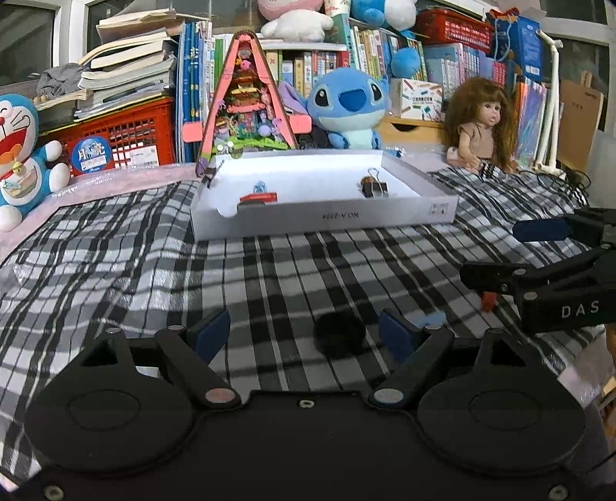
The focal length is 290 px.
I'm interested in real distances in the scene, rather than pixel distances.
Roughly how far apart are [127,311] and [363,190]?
1.022ft

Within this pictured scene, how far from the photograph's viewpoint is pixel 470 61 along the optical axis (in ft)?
1.823

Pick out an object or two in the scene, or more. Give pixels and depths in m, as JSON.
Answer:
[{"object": "pink triangular toy house", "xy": [246, 104], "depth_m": 0.428}, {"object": "black binder clip", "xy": [374, 188], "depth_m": 0.371}, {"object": "white shallow box", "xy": [331, 222], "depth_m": 0.286}, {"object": "red crate", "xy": [116, 135], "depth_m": 0.448}]

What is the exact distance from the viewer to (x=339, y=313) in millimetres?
196

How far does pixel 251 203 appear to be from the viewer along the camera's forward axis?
0.332 meters

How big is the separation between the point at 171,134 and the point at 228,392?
0.548m

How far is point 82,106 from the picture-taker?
0.385 metres

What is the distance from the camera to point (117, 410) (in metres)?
0.046

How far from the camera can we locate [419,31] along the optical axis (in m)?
0.596

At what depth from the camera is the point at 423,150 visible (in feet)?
1.997

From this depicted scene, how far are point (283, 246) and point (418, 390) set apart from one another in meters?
0.214

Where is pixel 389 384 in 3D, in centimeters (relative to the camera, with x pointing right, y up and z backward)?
(2.1, -3.5, -6.3)

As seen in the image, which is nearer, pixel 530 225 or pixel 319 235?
pixel 530 225

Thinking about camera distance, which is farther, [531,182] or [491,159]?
[491,159]

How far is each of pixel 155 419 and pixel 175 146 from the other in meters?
0.564

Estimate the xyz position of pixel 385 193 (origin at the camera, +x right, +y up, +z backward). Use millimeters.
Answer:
(105, 64, -365)

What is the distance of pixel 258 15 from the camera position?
0.632 meters

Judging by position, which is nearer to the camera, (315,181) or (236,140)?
(315,181)
